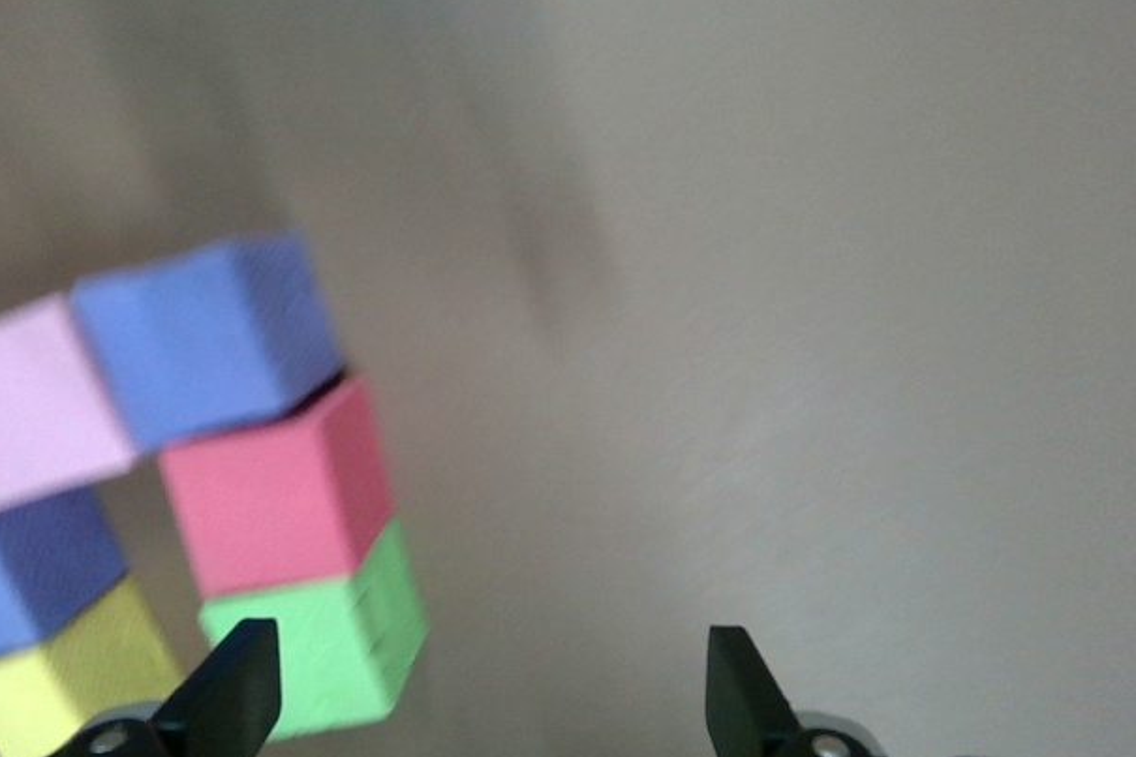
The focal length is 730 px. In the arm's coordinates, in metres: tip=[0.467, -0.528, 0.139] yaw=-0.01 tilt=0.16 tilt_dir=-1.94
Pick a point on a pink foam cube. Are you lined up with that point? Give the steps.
Pink foam cube: pixel (282, 502)
Where the gripper would land: (536, 451)
Gap right in the picture ~ -0.086 m
Gap up in the picture ~ 0.000 m
Picture right, in the arm's axes = (cos(yaw), sin(yaw)) = (cos(-0.01), sin(-0.01)) = (1.000, -0.010)
Picture up, in the arm's axes = (-sin(yaw), cos(yaw)) = (0.010, 1.000)
Move = gap right * picture right + gap up * picture up = -0.086 * (1.000, -0.010) + 0.000 * (0.010, 1.000) = (-0.086, 0.001) m
Target = tip + move = (0.467, -0.528) + (-0.086, 0.001) = (0.381, -0.527) m
Length of the move = sqrt((-0.086)**2 + 0.001**2) = 0.086 m
Lined up (within 0.02 m)? 0.086 >= 0.02, so no
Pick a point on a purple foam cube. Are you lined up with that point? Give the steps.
Purple foam cube: pixel (23, 568)
Where the gripper would land: (536, 451)
Gap right in the picture ~ -0.197 m
Gap up in the picture ~ -0.032 m
Picture right, in the arm's axes = (cos(yaw), sin(yaw)) = (cos(-0.01), sin(-0.01)) = (1.000, -0.010)
Picture up, in the arm's axes = (-sin(yaw), cos(yaw)) = (0.010, 1.000)
Move = gap right * picture right + gap up * picture up = -0.197 * (1.000, -0.010) + (-0.032) * (0.010, 1.000) = (-0.197, -0.030) m
Target = tip + move = (0.467, -0.528) + (-0.197, -0.030) = (0.270, -0.558) m
Length of the move = sqrt((-0.197)**2 + (-0.030)**2) = 0.199 m
Lined up (within 0.02 m)? 0.199 >= 0.02, so no
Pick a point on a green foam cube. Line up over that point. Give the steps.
Green foam cube: pixel (353, 632)
Where the gripper would land: (536, 451)
Gap right in the picture ~ -0.064 m
Gap up in the picture ~ -0.051 m
Picture right, in the arm's axes = (cos(yaw), sin(yaw)) = (cos(-0.01), sin(-0.01)) = (1.000, -0.010)
Picture up, in the arm's axes = (-sin(yaw), cos(yaw)) = (0.010, 1.000)
Move = gap right * picture right + gap up * picture up = -0.064 * (1.000, -0.010) + (-0.051) * (0.010, 1.000) = (-0.065, -0.050) m
Target = tip + move = (0.467, -0.528) + (-0.065, -0.050) = (0.402, -0.578) m
Length of the move = sqrt((-0.065)**2 + (-0.050)**2) = 0.082 m
Already lined up (within 0.02 m)? 0.082 >= 0.02, so no
